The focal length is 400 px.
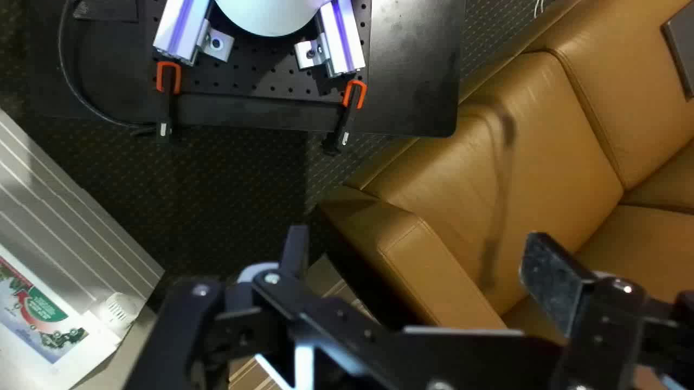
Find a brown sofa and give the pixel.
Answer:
[434,254]

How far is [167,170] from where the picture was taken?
1.26m

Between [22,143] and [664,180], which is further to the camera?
[664,180]

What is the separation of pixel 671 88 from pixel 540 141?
37.3cm

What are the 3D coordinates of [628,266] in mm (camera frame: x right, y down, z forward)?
(672, 167, 951)

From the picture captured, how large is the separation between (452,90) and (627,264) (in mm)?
678

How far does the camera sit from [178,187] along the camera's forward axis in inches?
50.09

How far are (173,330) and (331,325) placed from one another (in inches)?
1.43

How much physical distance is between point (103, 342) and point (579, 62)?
116.9 centimetres

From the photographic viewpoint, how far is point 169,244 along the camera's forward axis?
4.218 feet

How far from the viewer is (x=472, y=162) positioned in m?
0.95

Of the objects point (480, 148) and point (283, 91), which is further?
point (480, 148)

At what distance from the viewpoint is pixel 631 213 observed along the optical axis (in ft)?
3.52

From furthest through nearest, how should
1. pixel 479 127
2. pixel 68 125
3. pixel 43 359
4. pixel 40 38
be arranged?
pixel 68 125, pixel 479 127, pixel 43 359, pixel 40 38

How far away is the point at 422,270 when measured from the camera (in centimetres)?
69.7

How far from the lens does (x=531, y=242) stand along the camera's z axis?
6.17 inches

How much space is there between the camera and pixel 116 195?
123.0 cm

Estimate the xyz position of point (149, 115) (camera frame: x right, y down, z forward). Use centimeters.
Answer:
(-26.6, -11.0, 53.7)
